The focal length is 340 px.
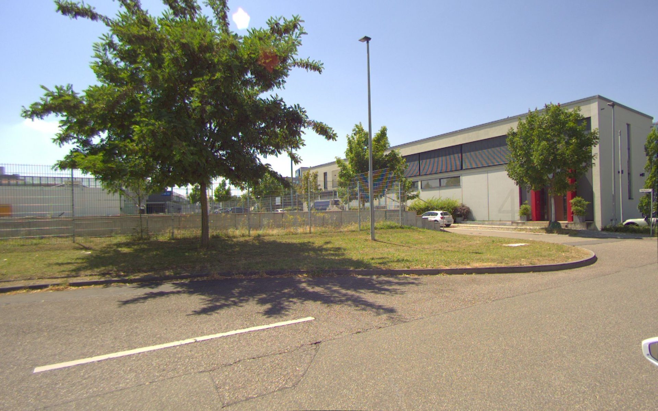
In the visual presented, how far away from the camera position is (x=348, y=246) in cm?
1058

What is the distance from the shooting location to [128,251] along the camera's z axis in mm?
8239

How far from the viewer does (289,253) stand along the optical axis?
9.07m

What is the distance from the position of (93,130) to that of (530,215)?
3052cm

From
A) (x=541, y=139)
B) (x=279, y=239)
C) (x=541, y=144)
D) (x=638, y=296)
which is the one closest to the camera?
(x=638, y=296)

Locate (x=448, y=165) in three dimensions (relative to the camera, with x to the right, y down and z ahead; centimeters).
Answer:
(1251, -433, 3621)

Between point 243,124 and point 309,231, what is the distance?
5255 millimetres

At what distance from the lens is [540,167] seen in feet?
73.9

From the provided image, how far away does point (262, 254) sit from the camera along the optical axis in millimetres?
8740

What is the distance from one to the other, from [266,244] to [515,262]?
6.76 metres

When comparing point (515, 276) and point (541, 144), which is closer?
point (515, 276)

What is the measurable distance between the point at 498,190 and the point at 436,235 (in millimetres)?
20814

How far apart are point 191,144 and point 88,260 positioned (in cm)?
327

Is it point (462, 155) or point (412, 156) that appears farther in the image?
point (412, 156)

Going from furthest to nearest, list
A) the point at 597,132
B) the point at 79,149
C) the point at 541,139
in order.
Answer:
the point at 597,132
the point at 541,139
the point at 79,149

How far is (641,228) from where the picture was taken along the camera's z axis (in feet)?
70.6

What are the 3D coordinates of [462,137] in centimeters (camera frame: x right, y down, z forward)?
(1344, -695, 3451)

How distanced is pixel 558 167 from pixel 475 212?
10.3 meters

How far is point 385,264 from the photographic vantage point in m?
7.72

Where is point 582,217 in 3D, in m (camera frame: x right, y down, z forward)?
(19.34, 0.72, 26.04)

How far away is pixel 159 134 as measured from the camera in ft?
22.7

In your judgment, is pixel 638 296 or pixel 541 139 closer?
pixel 638 296

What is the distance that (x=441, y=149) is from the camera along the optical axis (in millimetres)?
36902
